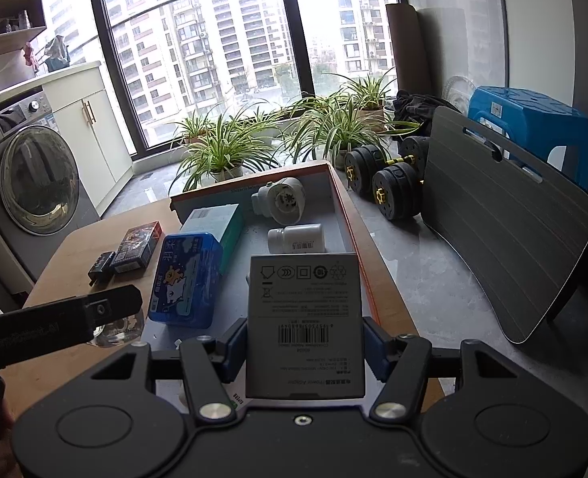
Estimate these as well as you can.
Operator: how far is it the point at x=385, y=242 to the point at x=513, y=336
I need it in millimeters. Roughly is fine. Answer in a sentence.
Robot: That's roughly 478 millimeters.
Operator: Is the point at x=393, y=32 or the point at x=335, y=303 the nearer one? Answer in a sentence.
Robot: That's the point at x=335, y=303.
Operator: The point at x=513, y=336 vs the point at x=385, y=242, which is nearer the lens? Answer in a sentence.
Robot: The point at x=513, y=336 is closer.
Operator: Which is nearer in depth, the point at x=325, y=73 or the point at x=517, y=187? Answer in a sentence.
Robot: It looks like the point at x=517, y=187 is nearer.
Operator: What is the distance between the camera and the point at x=489, y=149 (millimeters)? Roughly is fine. Tell me briefly.
Robot: 555 millimeters or so.
